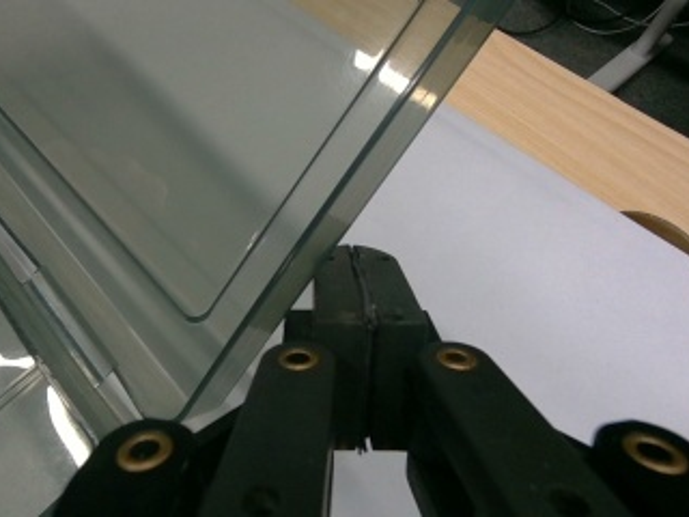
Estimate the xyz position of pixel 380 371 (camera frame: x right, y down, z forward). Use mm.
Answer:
(6, 19, 77)

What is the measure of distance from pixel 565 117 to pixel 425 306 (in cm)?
15.2

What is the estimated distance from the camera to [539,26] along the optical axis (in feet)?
4.415

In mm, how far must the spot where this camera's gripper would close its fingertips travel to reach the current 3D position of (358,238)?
55

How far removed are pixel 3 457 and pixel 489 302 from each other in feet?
0.488

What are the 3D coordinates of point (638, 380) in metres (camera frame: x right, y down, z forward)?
(0.090, 0.037, 0.150)

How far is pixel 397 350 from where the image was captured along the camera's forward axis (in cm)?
7.7

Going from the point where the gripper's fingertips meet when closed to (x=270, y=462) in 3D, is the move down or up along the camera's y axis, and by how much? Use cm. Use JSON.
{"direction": "down", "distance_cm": 1.6}

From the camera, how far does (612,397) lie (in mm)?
146

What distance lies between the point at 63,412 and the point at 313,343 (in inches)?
3.67

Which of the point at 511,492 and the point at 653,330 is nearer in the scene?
the point at 511,492

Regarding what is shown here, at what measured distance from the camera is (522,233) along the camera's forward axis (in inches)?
6.86

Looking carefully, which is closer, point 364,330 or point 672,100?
point 364,330

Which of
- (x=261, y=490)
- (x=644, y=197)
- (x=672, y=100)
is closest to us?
(x=261, y=490)

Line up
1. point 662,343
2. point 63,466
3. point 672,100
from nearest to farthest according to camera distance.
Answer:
point 63,466 → point 662,343 → point 672,100

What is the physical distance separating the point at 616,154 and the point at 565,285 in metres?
0.108

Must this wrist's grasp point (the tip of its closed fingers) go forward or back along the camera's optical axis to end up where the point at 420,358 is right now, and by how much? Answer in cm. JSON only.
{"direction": "back", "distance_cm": 4.1}

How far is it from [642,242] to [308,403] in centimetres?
16.4

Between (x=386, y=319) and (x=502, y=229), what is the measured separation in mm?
112

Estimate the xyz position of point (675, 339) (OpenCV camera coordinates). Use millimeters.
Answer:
(106, 26, 158)

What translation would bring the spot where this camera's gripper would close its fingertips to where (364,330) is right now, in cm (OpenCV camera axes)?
(0.2, 0.5, -3.6)

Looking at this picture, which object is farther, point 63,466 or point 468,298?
point 468,298

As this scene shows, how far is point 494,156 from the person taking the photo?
19.3 cm

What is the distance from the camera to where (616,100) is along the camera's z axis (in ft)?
0.840

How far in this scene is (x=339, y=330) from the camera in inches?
2.99

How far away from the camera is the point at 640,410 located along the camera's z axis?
0.145 meters

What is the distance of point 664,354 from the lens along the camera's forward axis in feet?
0.510
